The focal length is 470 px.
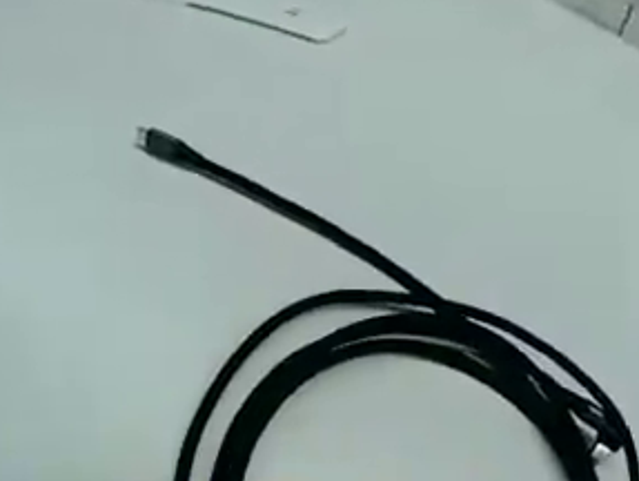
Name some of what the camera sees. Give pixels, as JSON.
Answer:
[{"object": "coiled Type-C cable", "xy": [424, 339]}]

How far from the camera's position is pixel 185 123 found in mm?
232

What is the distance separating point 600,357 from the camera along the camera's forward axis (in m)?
0.181

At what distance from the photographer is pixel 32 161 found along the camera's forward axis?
0.646 feet

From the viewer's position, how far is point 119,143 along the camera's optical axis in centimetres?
21.4

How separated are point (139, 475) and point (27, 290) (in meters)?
0.084

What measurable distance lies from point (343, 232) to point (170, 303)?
3.06 inches

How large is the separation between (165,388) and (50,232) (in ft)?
0.284

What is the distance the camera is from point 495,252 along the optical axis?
0.684 feet

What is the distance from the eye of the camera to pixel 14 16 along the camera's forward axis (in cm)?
32.1

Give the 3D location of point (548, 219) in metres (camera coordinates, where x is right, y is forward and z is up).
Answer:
(0.126, 0.236, 0.014)

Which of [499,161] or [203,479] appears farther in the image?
[499,161]

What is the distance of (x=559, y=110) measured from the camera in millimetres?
338

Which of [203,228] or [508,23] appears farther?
[508,23]

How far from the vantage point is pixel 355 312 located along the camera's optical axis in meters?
0.172

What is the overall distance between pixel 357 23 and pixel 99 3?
0.727ft

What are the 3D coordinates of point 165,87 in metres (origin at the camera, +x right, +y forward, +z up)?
(-0.085, 0.253, 0.090)
